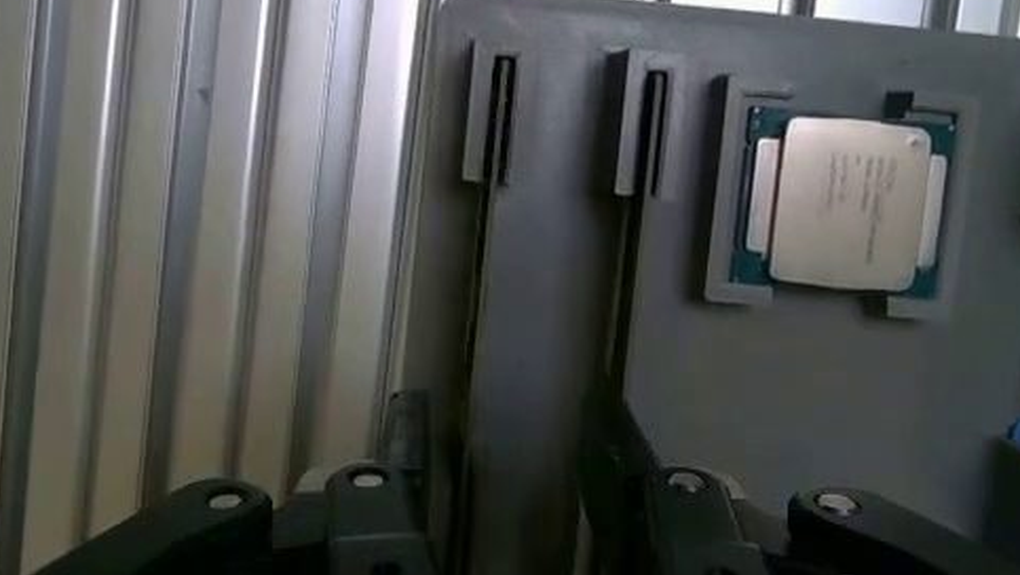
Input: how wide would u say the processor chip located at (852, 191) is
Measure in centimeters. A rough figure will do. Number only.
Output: 4
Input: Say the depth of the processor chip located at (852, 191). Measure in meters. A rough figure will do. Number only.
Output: 0.21
